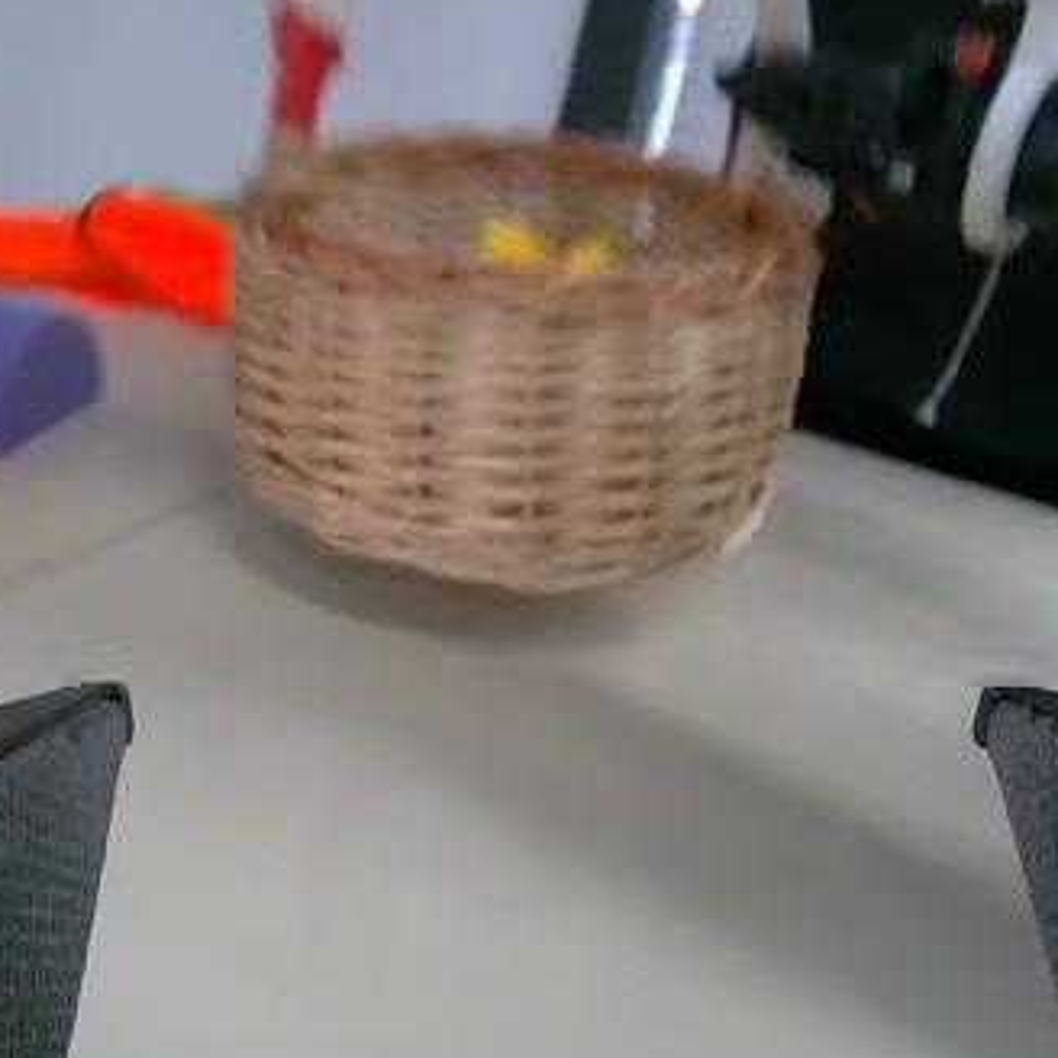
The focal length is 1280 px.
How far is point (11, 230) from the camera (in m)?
0.707
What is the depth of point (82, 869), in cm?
9.2
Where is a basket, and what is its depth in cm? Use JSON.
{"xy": [520, 379], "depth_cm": 36.3}
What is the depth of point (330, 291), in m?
0.368
